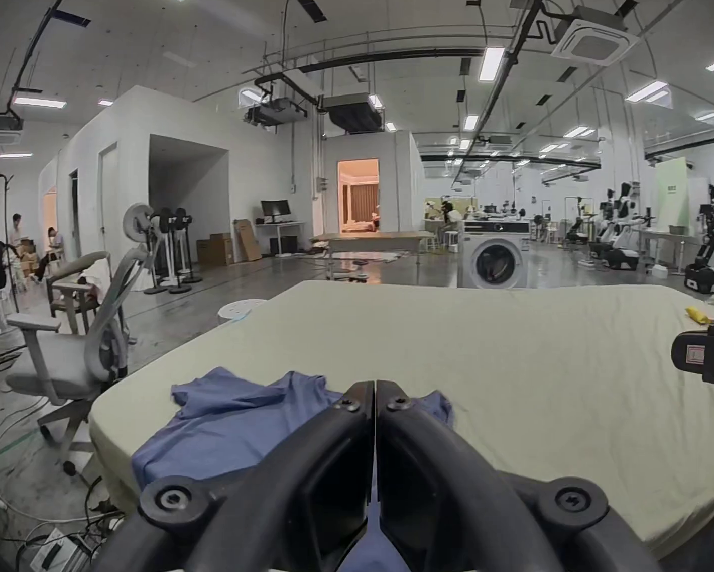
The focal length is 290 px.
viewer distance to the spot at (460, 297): 1.092 m.
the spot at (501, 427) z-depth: 0.400 m.
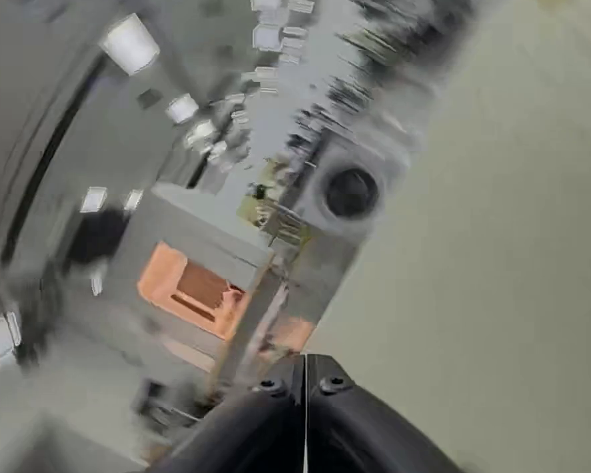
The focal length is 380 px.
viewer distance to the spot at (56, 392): 4.938 m.
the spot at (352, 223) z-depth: 2.383 m.
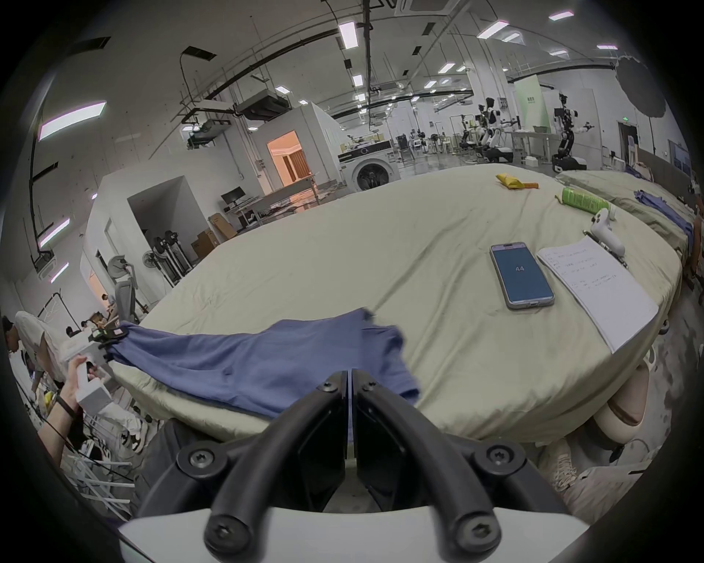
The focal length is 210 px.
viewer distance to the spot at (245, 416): 0.224 m.
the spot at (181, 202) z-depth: 4.284 m.
